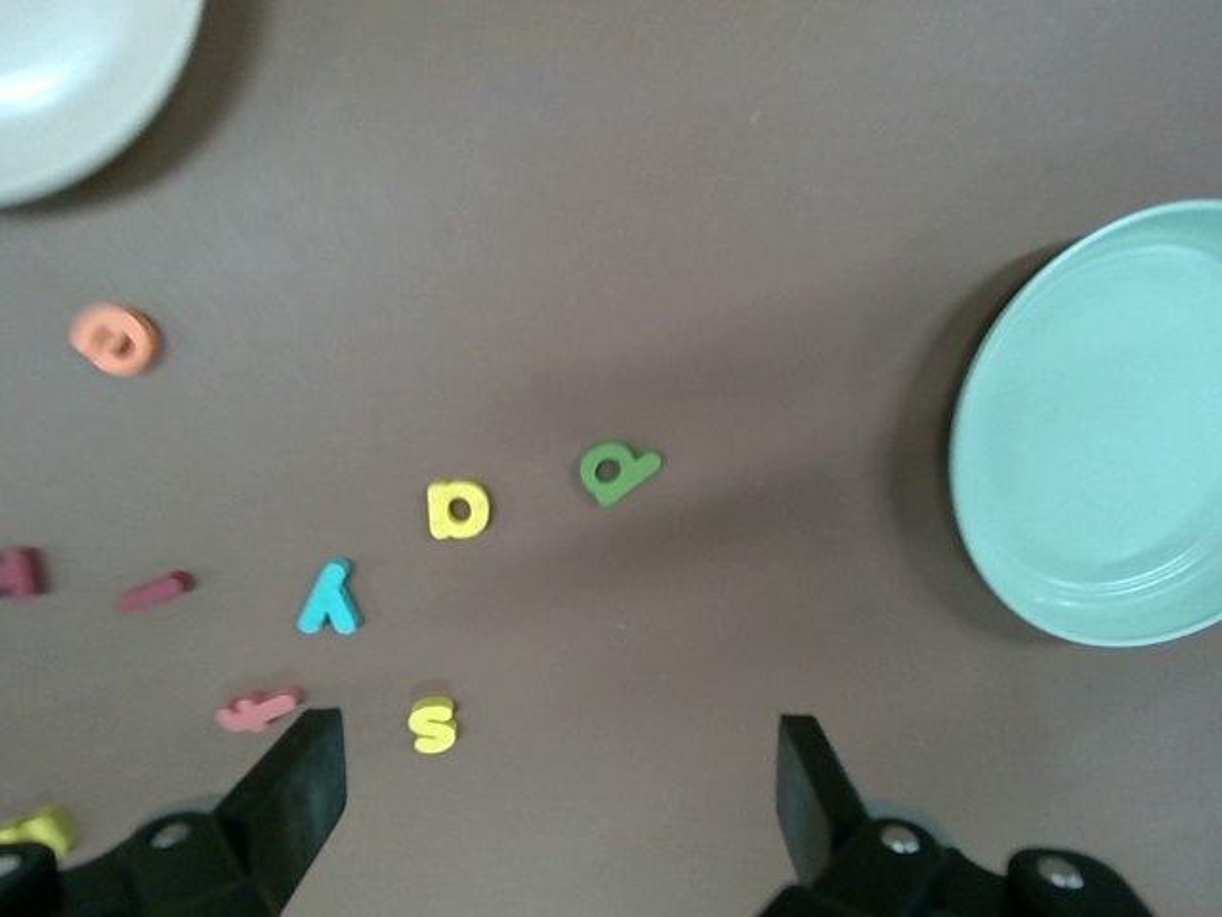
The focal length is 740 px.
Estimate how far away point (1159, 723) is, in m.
0.388
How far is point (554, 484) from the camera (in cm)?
32.4
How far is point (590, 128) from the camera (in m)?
0.293
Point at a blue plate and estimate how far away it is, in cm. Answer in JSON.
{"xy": [1089, 415], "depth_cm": 33.8}
